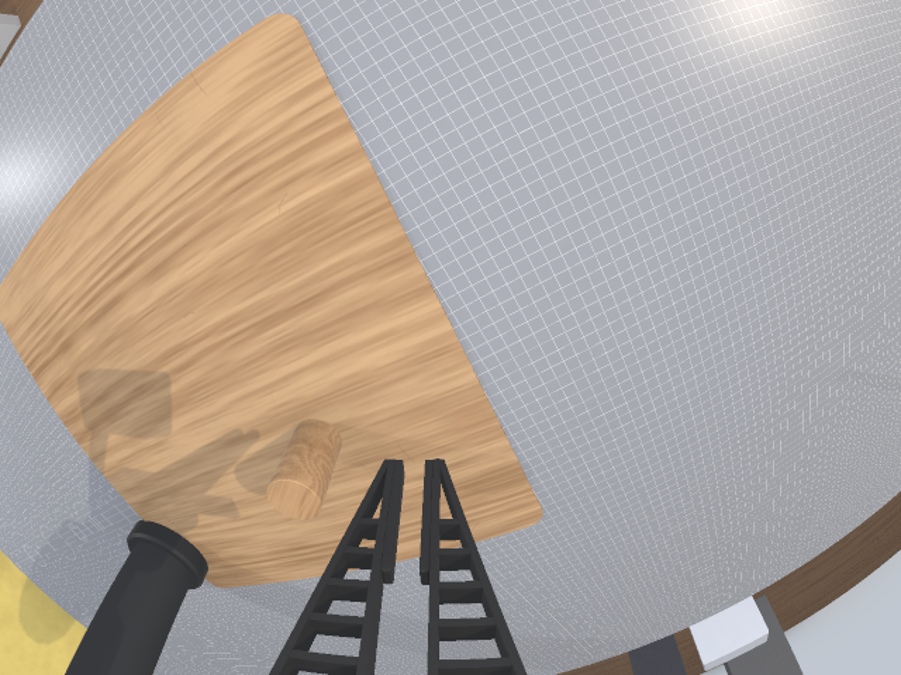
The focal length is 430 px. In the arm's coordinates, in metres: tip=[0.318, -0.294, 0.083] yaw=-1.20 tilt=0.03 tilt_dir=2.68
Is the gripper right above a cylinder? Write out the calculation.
Cylinder: at (304, 470)
Where the gripper would land: (433, 305)
Offset right in the image ≈ -0.071 m
Offset up in the image ≈ -0.075 m
Image right, in the arm's axes = (cos(yaw), sin(yaw)) = (cos(-1.20), sin(-1.20)) = (0.362, -0.932)
Image up, in the arm's axes = (-sin(yaw), cos(yaw)) = (0.932, 0.362)
Move = offset right × image right + offset up × image up = -0.071 × (0.362, -0.932) + (-0.075) × (0.932, 0.362) = (-0.096, 0.039) m
Goal = tip + move = (0.318, -0.294) + (-0.096, 0.039) = (0.222, -0.255) m
Length of the move = √((-0.096)² + 0.039²) = 0.104 m
Lined up (within 0.02 m)? 0.104 ≥ 0.02, so no
